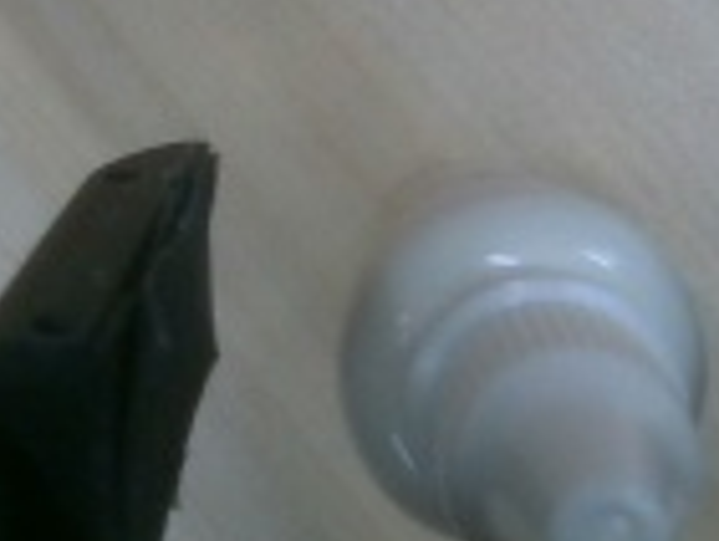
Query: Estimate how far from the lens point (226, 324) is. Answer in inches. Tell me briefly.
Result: Point (226, 324) sits about 5.6in away.
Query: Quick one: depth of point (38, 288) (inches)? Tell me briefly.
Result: 3.0in from the camera.
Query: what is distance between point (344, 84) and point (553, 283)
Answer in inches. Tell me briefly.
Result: Estimated: 2.3in.
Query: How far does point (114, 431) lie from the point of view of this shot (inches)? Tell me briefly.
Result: 2.9in or so.
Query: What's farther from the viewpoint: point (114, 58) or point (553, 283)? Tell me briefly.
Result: point (114, 58)
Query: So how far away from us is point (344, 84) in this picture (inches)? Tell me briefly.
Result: It's roughly 5.4in from the lens.
